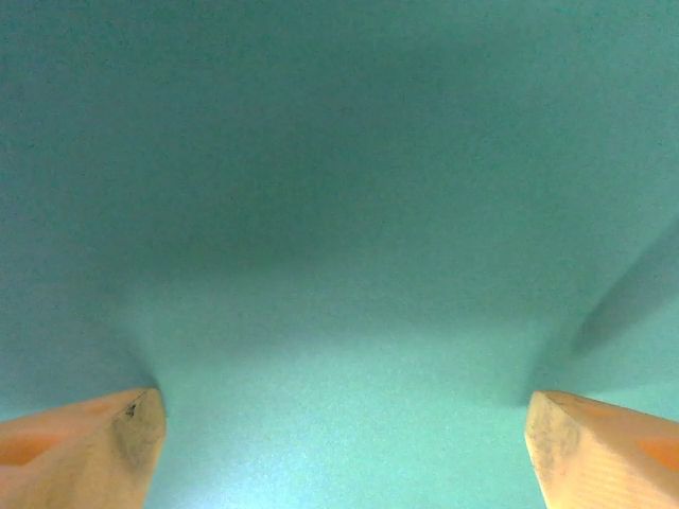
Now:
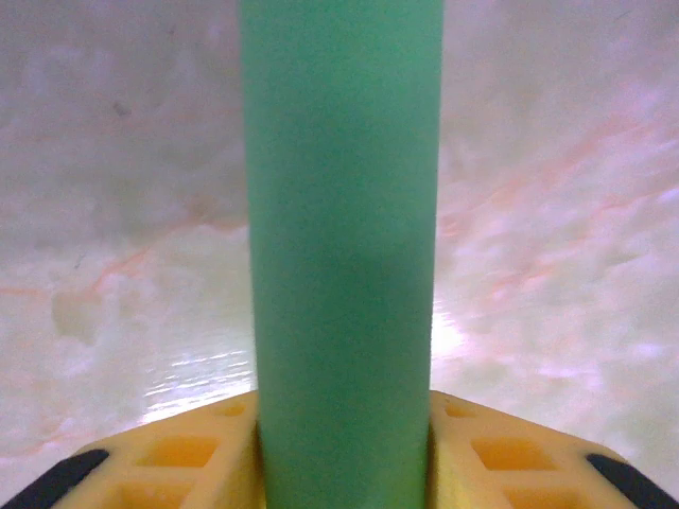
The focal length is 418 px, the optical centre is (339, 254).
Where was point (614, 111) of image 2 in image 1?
out of view
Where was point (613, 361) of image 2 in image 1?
out of view
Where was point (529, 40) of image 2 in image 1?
out of view
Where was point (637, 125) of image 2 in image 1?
out of view
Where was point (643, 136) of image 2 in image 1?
out of view
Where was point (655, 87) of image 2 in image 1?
out of view
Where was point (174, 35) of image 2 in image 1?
out of view
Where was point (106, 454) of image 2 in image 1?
on the gripper
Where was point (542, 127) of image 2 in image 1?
out of view
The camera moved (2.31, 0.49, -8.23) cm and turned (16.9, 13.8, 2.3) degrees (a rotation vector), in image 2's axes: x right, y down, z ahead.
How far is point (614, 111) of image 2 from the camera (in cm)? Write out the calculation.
Match in image 1: out of view, so can't triangulate
Depth: about 17.9 cm
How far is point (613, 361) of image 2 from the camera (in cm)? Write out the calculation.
Match in image 1: out of view, so can't triangulate
Depth: about 21.0 cm
